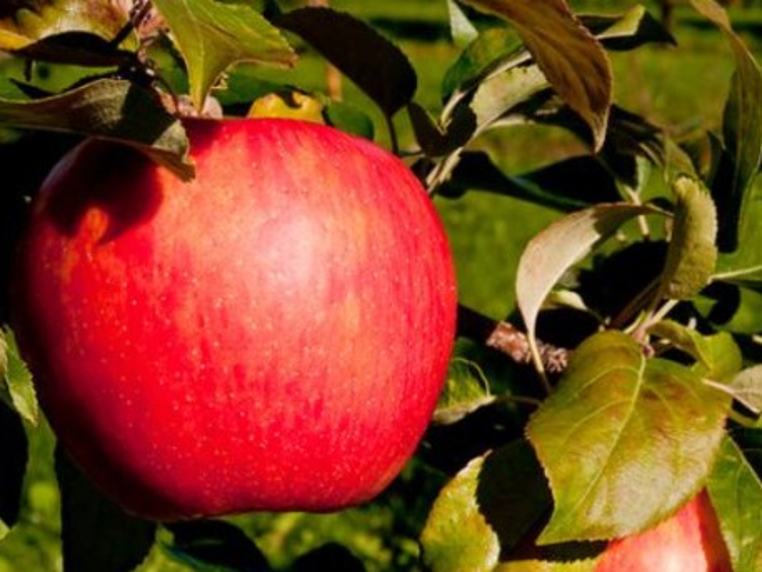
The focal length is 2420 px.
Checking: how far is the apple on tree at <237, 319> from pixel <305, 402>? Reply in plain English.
It comes to 2.0 cm.
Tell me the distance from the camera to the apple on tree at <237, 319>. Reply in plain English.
It's roughly 42.1 cm from the lens.
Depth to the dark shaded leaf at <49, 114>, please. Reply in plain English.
Roughly 39.5 cm from the viewpoint.
